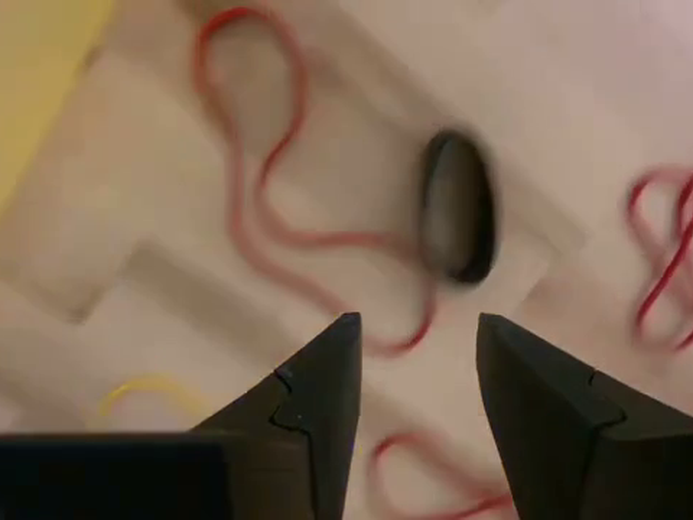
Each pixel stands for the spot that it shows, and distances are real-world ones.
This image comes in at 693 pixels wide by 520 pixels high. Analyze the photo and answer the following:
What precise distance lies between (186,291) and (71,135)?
65 millimetres

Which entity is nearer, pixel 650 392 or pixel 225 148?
pixel 225 148

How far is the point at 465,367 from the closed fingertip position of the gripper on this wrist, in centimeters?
8.6

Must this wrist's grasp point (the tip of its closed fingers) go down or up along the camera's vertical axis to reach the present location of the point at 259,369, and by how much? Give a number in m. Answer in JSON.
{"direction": "down", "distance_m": 0.024}

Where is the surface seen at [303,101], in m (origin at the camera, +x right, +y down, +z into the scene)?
(-0.014, -0.054, 0.163)

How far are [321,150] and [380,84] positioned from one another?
0.03 m

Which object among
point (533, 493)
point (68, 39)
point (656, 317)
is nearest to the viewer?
point (533, 493)

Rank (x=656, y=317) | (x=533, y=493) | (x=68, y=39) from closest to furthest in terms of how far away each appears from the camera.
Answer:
1. (x=533, y=493)
2. (x=68, y=39)
3. (x=656, y=317)

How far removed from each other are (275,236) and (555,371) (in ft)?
0.39

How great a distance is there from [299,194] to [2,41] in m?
0.10

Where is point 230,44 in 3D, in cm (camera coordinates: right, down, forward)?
(-3.8, -7.2, 15.9)

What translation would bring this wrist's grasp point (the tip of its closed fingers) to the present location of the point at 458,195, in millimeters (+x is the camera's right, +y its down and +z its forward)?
(22, -42, 62)

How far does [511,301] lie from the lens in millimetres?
179

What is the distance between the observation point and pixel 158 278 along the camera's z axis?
6.96 inches

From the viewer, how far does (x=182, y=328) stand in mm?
181

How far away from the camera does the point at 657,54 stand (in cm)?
15.8

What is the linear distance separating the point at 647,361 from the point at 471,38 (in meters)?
0.15

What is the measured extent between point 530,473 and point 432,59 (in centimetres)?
13.4

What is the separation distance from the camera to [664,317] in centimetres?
18.0

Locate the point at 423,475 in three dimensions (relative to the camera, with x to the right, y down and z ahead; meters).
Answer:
(0.033, 0.091, 0.195)

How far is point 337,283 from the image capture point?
6.98 inches

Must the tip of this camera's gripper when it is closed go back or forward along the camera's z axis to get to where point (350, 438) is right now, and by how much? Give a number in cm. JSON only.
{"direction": "back", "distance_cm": 1.8}

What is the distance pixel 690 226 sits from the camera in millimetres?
171

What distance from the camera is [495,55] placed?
159mm

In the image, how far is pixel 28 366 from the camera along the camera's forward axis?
7.24 inches

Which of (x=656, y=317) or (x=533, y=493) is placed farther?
(x=656, y=317)

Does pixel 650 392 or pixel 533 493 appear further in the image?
pixel 650 392
